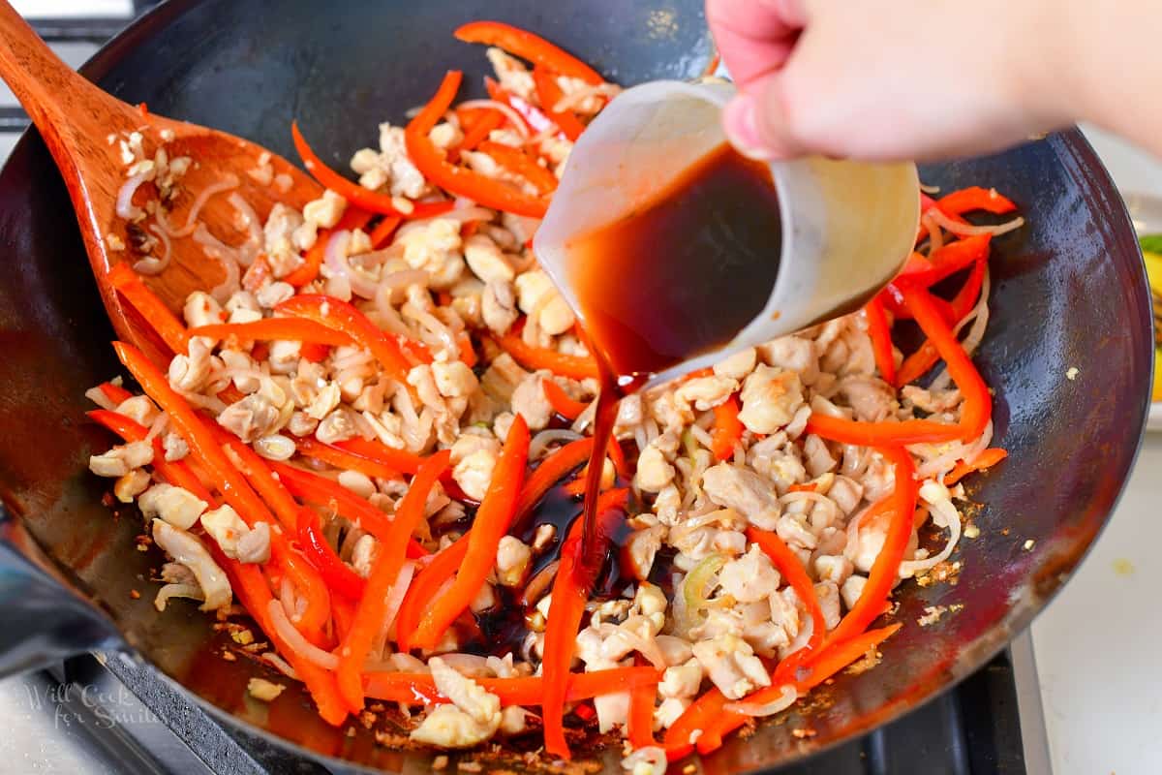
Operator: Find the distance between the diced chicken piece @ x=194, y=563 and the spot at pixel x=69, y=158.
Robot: 0.116 m
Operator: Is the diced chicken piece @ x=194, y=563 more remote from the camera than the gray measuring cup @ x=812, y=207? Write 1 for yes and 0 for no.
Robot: 1
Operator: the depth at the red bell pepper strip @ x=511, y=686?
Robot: 0.316 m
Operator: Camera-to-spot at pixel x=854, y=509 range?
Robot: 0.361 m
